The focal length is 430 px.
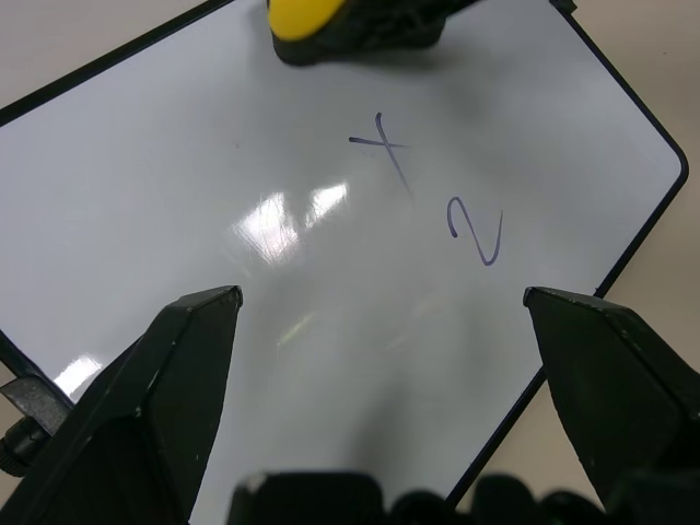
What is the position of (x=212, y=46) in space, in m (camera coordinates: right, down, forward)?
(-0.059, -0.094, 0.183)

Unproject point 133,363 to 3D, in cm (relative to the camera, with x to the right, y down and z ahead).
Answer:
(-3.3, 1.5, 6.5)

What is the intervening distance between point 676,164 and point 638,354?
0.797 ft

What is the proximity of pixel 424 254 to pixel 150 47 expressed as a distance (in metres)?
0.145

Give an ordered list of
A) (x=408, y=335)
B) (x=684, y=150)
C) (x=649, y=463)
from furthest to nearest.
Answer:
1. (x=684, y=150)
2. (x=408, y=335)
3. (x=649, y=463)

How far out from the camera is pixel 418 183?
199 mm

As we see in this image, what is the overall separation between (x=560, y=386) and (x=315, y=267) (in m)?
0.105

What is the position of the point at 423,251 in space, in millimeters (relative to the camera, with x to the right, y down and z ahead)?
(32, -6, 191)

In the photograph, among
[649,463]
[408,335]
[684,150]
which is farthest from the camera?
[684,150]

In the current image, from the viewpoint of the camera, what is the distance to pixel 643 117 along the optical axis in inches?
10.07

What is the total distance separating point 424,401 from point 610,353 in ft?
0.343

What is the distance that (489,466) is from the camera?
16.8 cm

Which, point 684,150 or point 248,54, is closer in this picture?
point 248,54

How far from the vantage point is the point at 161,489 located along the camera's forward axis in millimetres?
64

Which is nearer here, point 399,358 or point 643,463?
point 643,463

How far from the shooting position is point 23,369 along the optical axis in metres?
0.126

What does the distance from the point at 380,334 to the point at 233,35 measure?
144 mm

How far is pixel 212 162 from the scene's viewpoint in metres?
0.171

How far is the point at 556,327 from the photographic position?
0.092m

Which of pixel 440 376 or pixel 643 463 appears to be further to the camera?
pixel 440 376

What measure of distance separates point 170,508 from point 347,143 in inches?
6.23

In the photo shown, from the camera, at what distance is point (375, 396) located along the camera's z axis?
0.165 metres

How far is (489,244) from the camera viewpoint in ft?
0.665
